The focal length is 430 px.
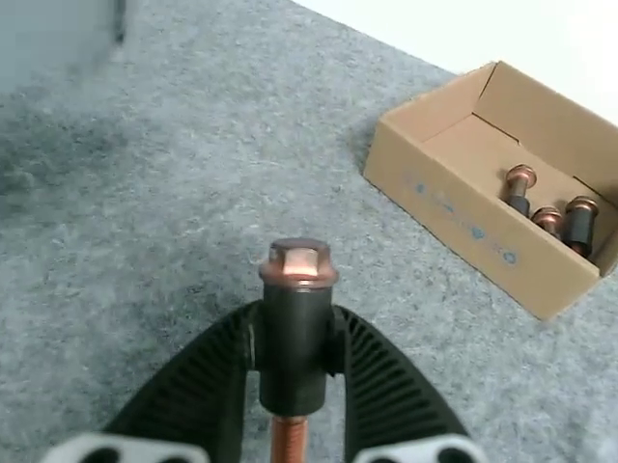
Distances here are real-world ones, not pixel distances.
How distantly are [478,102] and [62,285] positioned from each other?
0.340 meters

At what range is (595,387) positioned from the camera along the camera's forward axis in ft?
0.769

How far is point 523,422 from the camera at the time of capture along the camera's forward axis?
21.5cm

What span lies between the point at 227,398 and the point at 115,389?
13.4 centimetres

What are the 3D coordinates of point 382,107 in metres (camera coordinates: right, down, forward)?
(0.054, -0.108, 0.377)

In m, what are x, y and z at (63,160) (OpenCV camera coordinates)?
(-0.163, -0.045, 0.277)

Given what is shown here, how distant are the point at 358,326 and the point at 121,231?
0.184 meters

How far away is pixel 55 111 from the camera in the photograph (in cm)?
30.5

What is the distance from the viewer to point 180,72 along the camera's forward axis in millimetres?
361

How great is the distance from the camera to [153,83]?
34.4cm

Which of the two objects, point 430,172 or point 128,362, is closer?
point 128,362

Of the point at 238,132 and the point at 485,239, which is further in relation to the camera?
the point at 238,132

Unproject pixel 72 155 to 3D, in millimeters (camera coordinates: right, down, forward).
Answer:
(-159, -49, 280)

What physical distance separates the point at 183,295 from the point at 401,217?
0.149 m

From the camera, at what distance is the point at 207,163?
0.972ft

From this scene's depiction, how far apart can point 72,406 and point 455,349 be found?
18.6cm

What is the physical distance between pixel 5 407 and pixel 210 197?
0.489 feet

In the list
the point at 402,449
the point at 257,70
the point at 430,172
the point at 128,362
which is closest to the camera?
the point at 402,449

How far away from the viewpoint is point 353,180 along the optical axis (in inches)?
12.22

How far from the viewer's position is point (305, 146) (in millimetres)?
327

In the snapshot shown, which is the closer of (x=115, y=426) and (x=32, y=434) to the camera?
(x=115, y=426)

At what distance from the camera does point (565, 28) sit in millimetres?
372

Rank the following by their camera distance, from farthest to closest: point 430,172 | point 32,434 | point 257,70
point 257,70 → point 430,172 → point 32,434
